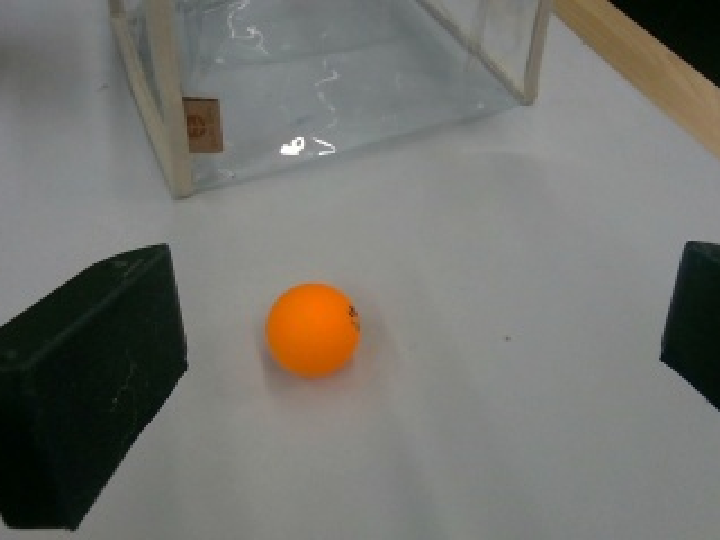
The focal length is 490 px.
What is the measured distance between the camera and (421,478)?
7.69 inches

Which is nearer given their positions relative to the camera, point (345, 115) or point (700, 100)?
point (345, 115)

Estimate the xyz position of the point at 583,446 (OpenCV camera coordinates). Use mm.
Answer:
(95, 75, 202)

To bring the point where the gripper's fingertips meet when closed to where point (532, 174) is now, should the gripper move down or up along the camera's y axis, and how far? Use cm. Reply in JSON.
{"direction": "up", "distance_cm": 6.6}

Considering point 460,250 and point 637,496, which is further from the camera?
point 460,250

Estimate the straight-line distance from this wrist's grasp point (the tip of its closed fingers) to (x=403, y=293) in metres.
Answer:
0.14

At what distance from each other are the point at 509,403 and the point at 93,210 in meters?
0.24

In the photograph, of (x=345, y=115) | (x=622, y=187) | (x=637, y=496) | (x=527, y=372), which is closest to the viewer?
(x=637, y=496)

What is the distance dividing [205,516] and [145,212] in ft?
0.54

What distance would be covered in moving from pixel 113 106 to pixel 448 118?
0.22m

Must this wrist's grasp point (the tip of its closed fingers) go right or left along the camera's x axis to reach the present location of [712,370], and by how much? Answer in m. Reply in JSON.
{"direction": "right", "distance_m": 0.042}

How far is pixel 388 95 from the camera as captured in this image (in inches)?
13.59

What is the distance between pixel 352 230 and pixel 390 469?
127 mm

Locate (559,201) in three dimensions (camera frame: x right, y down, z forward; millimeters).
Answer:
(119, -41, 286)

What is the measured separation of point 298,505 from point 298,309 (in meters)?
0.08

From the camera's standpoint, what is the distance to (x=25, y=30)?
0.38m

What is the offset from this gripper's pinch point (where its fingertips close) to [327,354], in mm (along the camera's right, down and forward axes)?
(-28, 28, 88)

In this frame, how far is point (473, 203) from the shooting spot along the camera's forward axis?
0.934 feet

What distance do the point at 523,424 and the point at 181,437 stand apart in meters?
0.14

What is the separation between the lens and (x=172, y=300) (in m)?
0.08

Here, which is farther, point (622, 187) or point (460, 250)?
point (622, 187)

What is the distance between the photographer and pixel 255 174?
297mm

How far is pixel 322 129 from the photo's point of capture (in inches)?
12.68

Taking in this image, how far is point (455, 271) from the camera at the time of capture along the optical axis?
0.26 meters

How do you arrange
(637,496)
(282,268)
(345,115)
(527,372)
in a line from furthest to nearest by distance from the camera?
(345,115) → (282,268) → (527,372) → (637,496)

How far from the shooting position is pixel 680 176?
0.979 feet

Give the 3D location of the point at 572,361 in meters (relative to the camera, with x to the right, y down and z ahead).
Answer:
(0.101, 0.043, 0.226)
